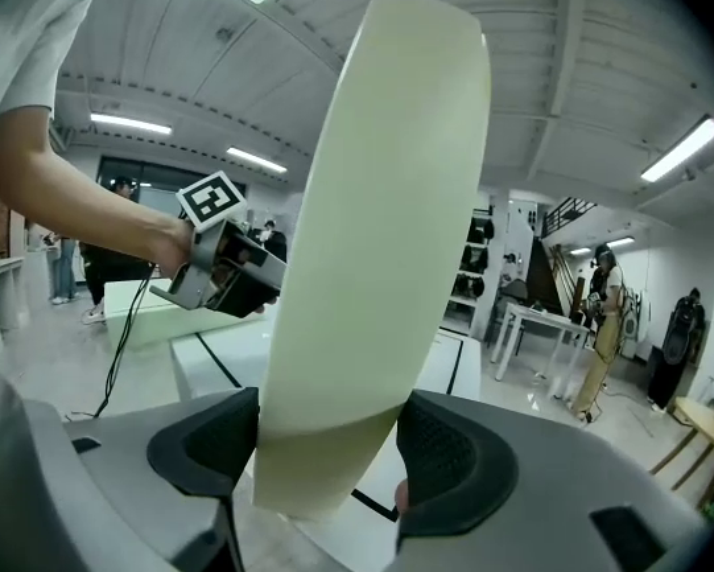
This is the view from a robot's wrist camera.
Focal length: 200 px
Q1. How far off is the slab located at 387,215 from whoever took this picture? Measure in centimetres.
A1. 5.1 centimetres

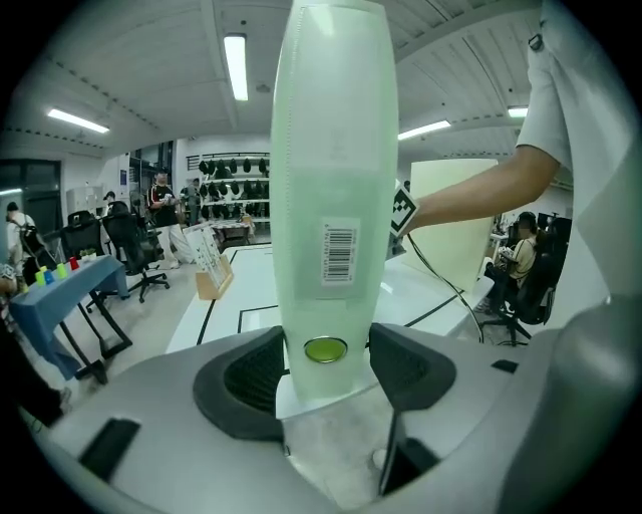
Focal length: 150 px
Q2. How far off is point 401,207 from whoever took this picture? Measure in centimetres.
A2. 20.3 centimetres

